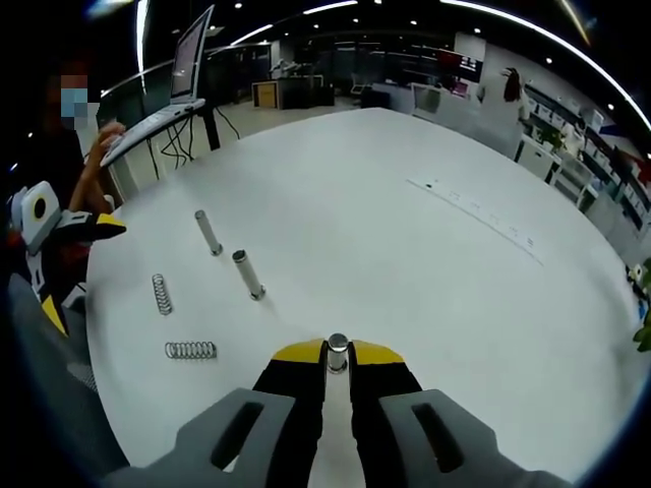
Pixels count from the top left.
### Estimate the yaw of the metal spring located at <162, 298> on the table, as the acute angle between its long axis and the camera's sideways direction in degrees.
49

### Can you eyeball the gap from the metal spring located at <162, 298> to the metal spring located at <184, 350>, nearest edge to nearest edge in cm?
3.6

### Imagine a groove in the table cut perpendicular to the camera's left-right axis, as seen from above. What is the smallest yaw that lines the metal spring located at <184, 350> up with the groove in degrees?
80

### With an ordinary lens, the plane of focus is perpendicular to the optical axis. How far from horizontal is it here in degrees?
43

